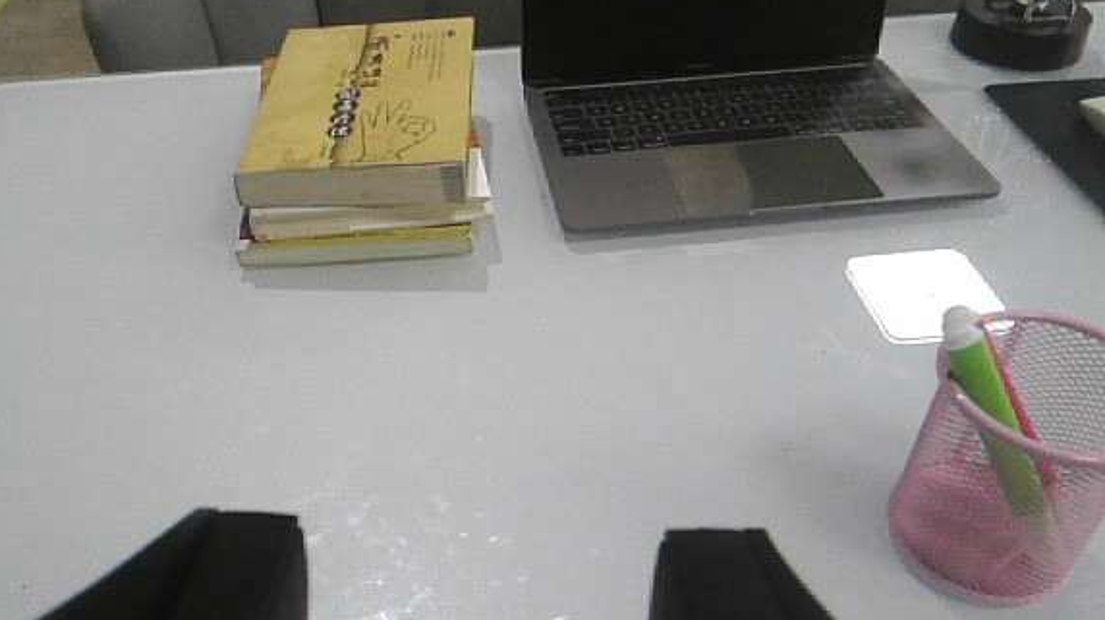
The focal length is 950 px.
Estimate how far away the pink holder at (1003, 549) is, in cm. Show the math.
True size ≈ 12.6 cm
Edge pixels: (968, 594), (1059, 319)
Apparent size = √((1059 - 968)² + (594 - 319)²) = 290 px
Depth = focal length · true size / apparent size = 950 · 12.6 / 290 = 41.3 cm
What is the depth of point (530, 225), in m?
0.648
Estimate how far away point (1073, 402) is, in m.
0.411
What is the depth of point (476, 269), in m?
0.613
